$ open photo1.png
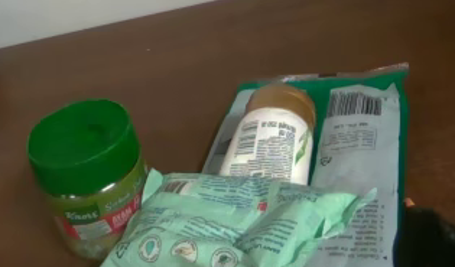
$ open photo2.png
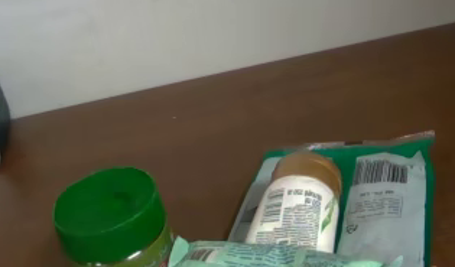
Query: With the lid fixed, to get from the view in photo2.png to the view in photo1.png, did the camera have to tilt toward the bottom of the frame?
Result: yes
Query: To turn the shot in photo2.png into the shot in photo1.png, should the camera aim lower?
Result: yes
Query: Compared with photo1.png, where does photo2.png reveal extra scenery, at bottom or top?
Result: top
